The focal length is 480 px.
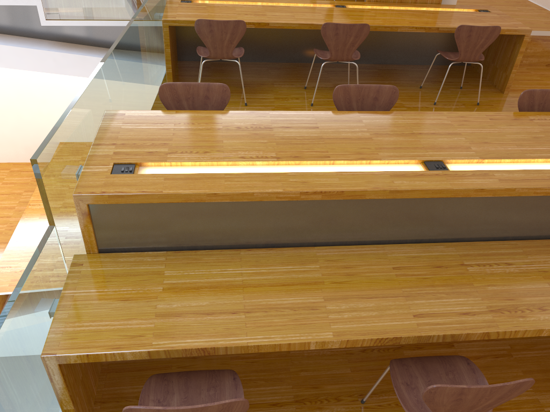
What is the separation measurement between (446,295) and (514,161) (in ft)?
2.67

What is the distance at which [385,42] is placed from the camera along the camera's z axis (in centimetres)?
485

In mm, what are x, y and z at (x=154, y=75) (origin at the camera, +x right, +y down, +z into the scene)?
(-993, -1081, 3938)

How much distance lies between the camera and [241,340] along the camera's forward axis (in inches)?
68.9

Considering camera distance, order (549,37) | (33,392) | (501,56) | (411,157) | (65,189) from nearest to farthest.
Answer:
(33,392) < (65,189) < (411,157) < (501,56) < (549,37)

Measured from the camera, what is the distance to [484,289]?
2.03 meters

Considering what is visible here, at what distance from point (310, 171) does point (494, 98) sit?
307 centimetres

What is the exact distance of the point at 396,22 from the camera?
4105 millimetres

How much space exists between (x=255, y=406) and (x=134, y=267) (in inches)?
33.6

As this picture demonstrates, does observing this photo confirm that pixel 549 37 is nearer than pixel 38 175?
No

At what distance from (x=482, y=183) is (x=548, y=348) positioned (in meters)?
1.11

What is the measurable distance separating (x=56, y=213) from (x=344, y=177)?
1.22 m

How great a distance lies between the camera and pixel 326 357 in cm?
243

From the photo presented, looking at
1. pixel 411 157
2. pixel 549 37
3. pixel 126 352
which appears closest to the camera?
pixel 126 352

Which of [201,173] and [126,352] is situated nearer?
[126,352]

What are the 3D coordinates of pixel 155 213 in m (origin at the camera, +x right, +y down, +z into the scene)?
(-0.50, 0.03, 1.99)

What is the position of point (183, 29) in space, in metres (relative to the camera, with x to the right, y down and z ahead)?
(-0.88, -1.69, 4.55)

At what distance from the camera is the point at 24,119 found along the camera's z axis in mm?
8792

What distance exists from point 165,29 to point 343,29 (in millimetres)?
1421

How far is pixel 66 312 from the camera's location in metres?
1.81

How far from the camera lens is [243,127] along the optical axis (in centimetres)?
241

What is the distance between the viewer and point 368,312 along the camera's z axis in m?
1.89

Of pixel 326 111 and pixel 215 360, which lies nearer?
pixel 215 360
